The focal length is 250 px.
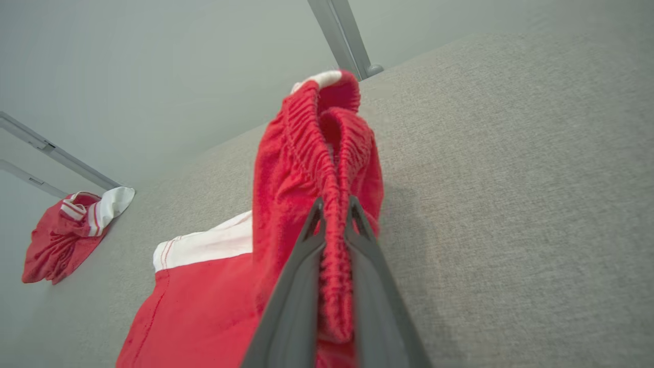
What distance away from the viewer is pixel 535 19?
0.266 meters

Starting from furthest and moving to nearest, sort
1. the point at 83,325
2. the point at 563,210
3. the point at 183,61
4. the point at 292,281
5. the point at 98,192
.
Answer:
1. the point at 98,192
2. the point at 183,61
3. the point at 83,325
4. the point at 563,210
5. the point at 292,281

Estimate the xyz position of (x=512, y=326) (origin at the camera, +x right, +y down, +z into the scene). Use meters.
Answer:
(0.095, 0.073, 0.125)

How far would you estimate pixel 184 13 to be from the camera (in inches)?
20.63

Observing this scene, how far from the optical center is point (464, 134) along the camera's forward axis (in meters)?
0.205

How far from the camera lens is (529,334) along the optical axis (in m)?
0.120

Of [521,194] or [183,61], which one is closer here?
[521,194]

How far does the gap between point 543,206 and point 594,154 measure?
0.051 meters

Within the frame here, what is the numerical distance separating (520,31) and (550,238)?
249 millimetres

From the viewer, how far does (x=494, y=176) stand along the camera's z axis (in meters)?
0.173

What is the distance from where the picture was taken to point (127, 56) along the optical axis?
0.591 meters

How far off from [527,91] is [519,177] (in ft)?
0.301

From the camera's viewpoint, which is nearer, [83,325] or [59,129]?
[83,325]

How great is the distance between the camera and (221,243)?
23.6 centimetres

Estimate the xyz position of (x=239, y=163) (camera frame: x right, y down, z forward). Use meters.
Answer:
(-0.120, -0.028, 0.347)

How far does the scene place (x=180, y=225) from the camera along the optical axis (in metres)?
0.315

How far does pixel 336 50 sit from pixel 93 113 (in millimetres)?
729

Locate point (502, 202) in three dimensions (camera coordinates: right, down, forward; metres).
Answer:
(0.113, 0.012, 0.160)

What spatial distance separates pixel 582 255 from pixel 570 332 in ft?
0.133

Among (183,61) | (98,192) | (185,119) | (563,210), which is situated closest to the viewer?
(563,210)

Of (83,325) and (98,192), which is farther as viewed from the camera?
(98,192)

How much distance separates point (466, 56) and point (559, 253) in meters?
0.231

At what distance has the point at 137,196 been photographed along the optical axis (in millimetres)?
464
